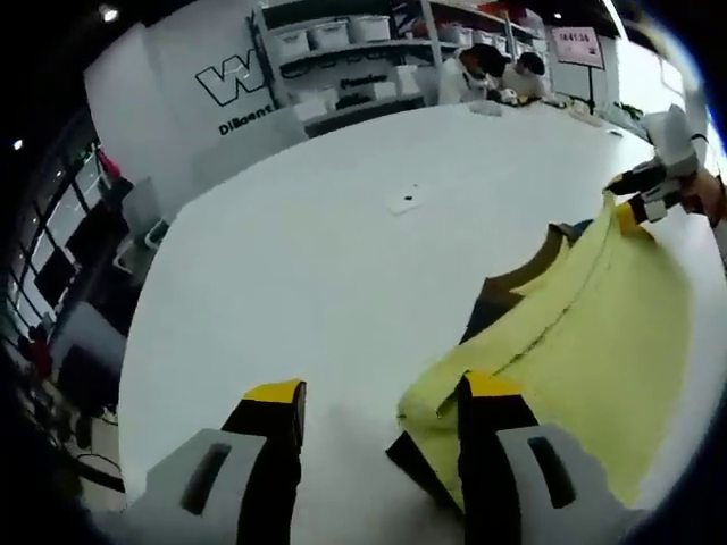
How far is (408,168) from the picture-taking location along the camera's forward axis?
0.360 metres

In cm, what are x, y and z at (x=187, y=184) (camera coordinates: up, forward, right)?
(81.3, 164.8, -167.5)

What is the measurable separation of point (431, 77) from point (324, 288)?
1666 millimetres

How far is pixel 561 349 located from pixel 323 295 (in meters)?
0.197

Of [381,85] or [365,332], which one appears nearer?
[365,332]

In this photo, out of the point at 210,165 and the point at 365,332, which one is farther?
the point at 210,165

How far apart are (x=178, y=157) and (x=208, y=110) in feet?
1.624

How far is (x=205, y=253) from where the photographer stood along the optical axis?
323 millimetres

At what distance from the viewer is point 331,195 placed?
0.343 m

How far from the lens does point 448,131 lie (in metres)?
0.496

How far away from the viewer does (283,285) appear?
9.00 inches

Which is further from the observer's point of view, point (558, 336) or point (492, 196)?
point (492, 196)

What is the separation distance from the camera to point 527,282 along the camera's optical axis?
0.546 feet

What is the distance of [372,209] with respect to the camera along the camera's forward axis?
290mm

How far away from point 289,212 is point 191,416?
0.963 ft

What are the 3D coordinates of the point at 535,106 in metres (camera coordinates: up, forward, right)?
(0.873, 0.802, 0.871)

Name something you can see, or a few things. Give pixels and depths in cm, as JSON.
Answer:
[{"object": "dark template", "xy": [415, 466], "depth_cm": 10.0}]

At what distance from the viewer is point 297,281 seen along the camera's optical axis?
0.229 metres
